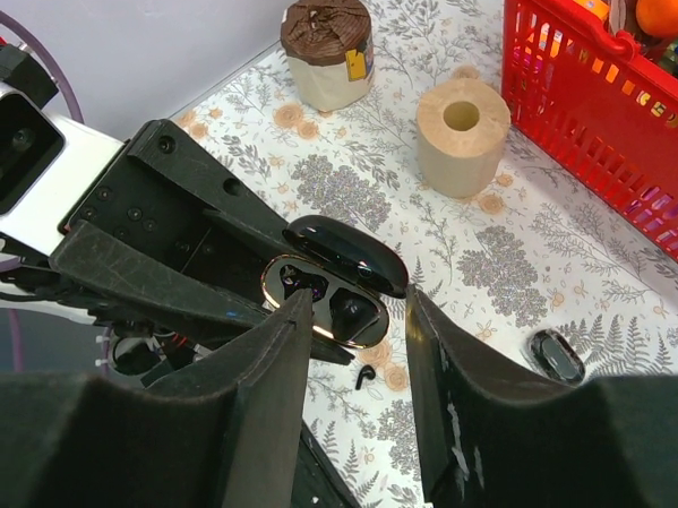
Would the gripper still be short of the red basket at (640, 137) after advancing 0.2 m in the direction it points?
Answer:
yes
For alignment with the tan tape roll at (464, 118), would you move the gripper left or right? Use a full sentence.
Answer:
Aligning the TCP with the tan tape roll at (464, 118) requires a shift to the right.
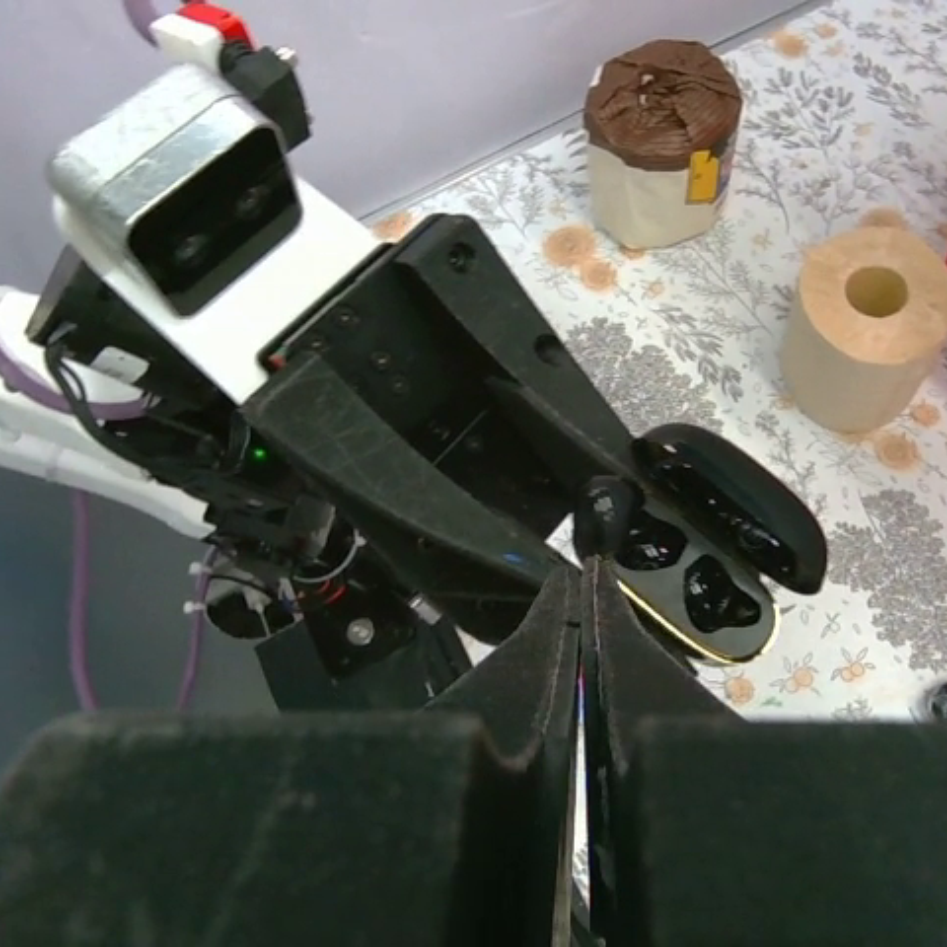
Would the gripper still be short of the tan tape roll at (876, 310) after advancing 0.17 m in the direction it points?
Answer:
yes
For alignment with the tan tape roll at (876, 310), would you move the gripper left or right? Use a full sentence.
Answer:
Aligning the TCP with the tan tape roll at (876, 310) requires a shift to the right.
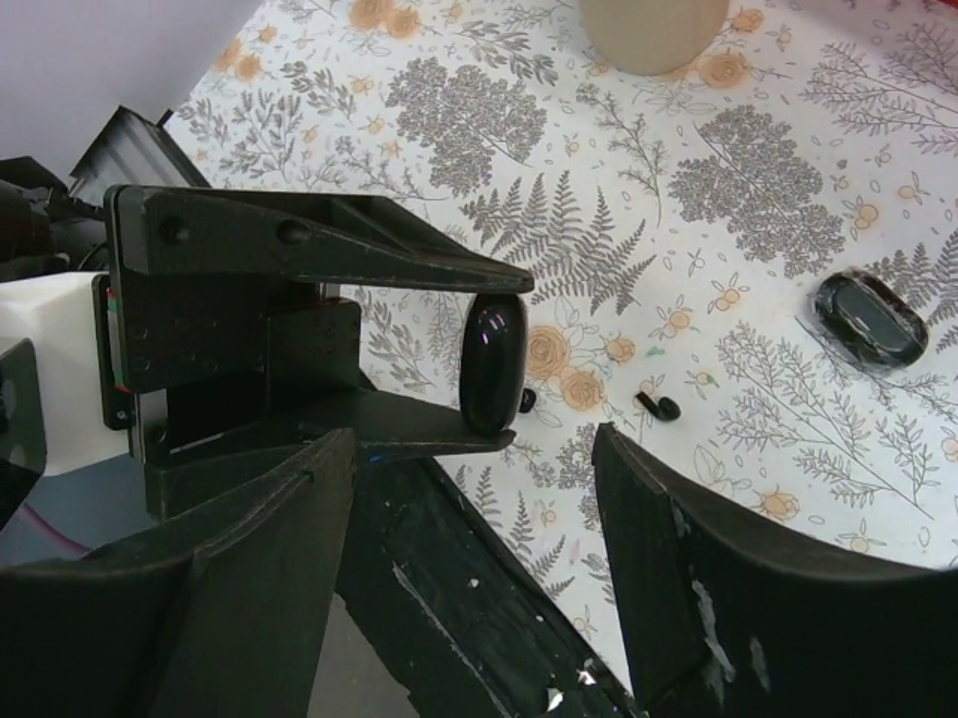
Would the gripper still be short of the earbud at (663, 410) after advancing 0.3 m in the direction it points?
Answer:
no
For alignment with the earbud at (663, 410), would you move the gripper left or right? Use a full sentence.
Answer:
Aligning the TCP with the earbud at (663, 410) requires a shift to the right.
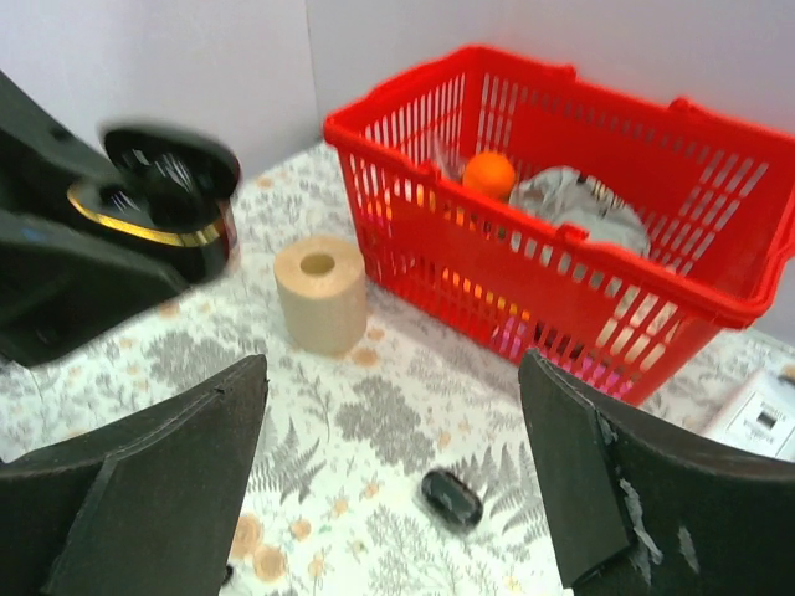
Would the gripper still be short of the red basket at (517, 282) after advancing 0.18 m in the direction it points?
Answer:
yes
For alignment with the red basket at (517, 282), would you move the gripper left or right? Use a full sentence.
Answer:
Aligning the TCP with the red basket at (517, 282) requires a shift to the right.
